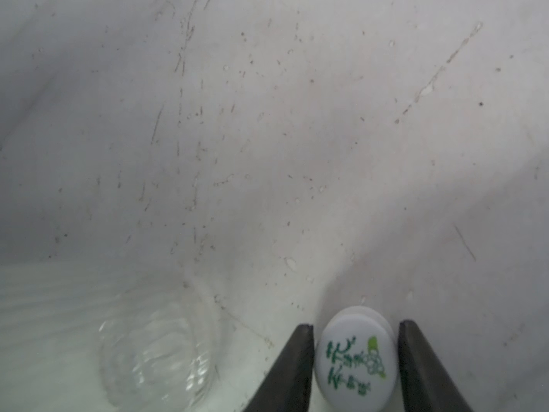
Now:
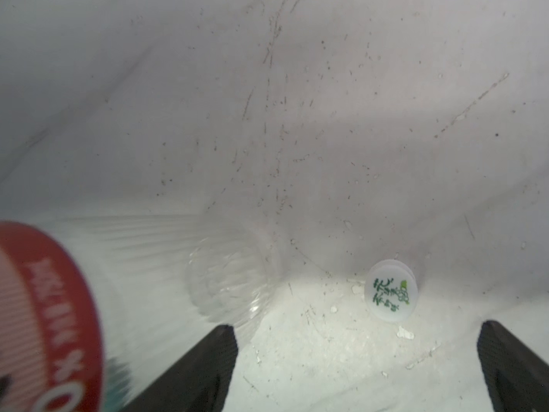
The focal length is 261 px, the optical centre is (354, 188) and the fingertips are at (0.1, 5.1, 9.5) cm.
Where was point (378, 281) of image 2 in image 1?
[332, 346]
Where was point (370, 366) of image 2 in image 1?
out of view
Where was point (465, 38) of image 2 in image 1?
out of view
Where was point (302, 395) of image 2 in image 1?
out of view
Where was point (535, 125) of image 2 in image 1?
[533, 82]
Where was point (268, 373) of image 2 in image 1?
out of view
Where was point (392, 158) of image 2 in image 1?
[341, 161]
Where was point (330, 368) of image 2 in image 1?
out of view
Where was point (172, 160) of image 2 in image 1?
[68, 209]
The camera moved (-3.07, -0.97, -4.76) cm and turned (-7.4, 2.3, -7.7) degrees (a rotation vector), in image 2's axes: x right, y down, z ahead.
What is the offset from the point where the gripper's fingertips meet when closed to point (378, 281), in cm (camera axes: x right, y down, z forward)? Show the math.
Same point in image 1: (332, 346)
Lens distortion: small
Corrected for the turn = (332, 346) rotated by (7.4, -2.3, 7.7) degrees = (306, 299)
Disparity in x = 306 - 378 = -72 px
Pixels from centre = 306 - 354 = -48 px
Depth = (focal length × move right - pixels from centre × move ahead) / disparity = (261 × (-3.07) - (-48) × (-4.76)) / (-72) = (-801.27 - 228.48) / (-72) = -1029.75 / (-72) = 14.3 cm
Right of the camera ≈ 1.3 cm
Down from the camera ≈ 4.8 cm
Offset = (right, down, depth) - fingertips = (1.3, 4.8, 14.3) - (0.1, 5.1, 9.5) = (1.2, -0.3, 4.8) cm
If I closed now, would that point be between the fingertips? no
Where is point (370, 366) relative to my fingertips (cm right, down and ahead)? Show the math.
Same point in image 1: out of view, so can't triangulate
Depth by eye ≈ 15.4 cm
Right of the camera ≈ 1.0 cm
Down from the camera ≈ 9.8 cm
Offset = (right, down, depth) - fingertips = (1.0, 9.8, 15.4) - (0.1, 5.1, 9.5) = (0.9, 4.7, 5.9) cm
If I closed now, would that point be between the fingertips? no
